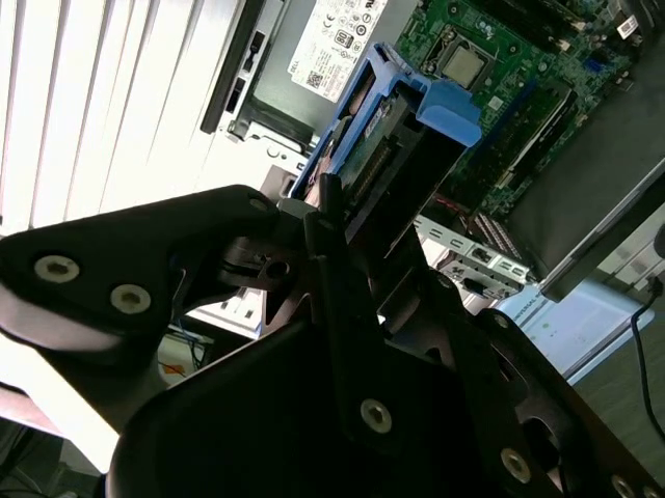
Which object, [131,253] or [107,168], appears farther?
[107,168]

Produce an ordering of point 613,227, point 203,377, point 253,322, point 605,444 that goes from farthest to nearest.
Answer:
point 253,322 > point 613,227 > point 605,444 > point 203,377

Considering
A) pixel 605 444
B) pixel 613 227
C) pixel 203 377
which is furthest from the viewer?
pixel 613 227

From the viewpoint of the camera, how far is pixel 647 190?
333mm

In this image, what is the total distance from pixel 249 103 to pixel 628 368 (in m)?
2.251

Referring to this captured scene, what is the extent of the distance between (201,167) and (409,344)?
44.9 cm

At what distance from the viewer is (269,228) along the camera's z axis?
0.108 m

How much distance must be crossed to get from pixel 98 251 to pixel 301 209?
0.207 feet

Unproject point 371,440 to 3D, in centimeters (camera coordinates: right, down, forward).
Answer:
(0.6, 3.0, 6.3)

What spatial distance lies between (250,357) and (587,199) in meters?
0.415

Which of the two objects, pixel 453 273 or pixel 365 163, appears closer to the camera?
pixel 365 163

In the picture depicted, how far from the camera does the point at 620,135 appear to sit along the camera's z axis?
0.398 metres

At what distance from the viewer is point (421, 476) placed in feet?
0.219

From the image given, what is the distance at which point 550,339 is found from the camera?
61.5 centimetres

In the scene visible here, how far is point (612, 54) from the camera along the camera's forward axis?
413mm

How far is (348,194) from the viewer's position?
0.138 meters

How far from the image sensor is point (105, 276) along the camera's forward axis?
71 millimetres

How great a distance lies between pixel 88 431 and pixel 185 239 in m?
0.039

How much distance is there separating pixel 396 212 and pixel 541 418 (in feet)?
0.228

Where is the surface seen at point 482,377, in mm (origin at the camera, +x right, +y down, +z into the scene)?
(32, 27, 86)

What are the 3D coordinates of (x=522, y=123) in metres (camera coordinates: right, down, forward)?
(0.193, -0.125, 0.413)

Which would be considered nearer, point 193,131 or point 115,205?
point 193,131

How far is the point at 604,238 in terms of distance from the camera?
1.166 ft
